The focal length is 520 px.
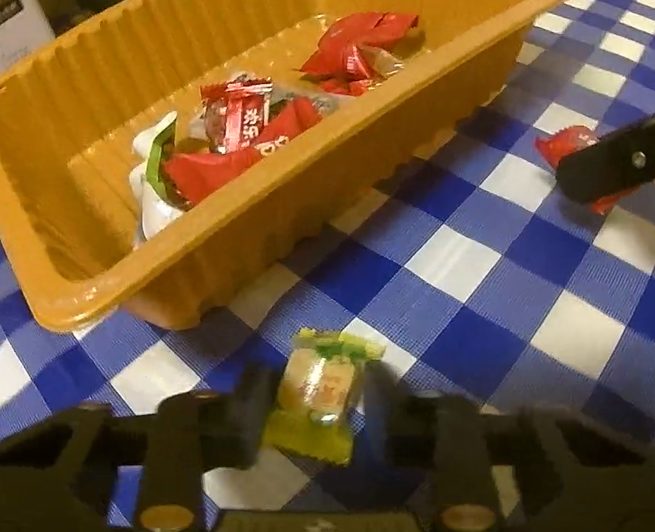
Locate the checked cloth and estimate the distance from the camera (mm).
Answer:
[643,335], 158 mm

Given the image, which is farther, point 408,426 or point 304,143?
point 304,143

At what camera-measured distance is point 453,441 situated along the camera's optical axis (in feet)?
0.271

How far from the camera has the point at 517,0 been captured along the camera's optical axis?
9.04 inches

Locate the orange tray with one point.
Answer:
(208, 252)

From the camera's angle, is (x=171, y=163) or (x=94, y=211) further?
(x=94, y=211)

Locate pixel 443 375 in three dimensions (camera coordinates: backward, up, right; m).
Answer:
(-0.165, -0.036, 0.038)

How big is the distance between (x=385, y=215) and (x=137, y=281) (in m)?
0.116

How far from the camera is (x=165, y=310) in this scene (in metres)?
0.167

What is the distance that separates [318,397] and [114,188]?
0.171 meters

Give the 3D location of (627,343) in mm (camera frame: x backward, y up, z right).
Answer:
(-158, -28, 106)

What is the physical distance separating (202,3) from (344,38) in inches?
3.85

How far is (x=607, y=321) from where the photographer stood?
0.540 feet

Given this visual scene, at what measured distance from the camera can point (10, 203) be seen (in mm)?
154

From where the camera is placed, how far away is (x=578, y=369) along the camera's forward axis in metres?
0.156

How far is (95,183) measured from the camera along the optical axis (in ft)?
0.843

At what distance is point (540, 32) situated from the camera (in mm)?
294

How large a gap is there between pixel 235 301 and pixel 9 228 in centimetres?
8.9

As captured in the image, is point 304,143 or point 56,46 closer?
point 304,143

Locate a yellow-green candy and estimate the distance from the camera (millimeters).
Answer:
(322, 393), 147 millimeters
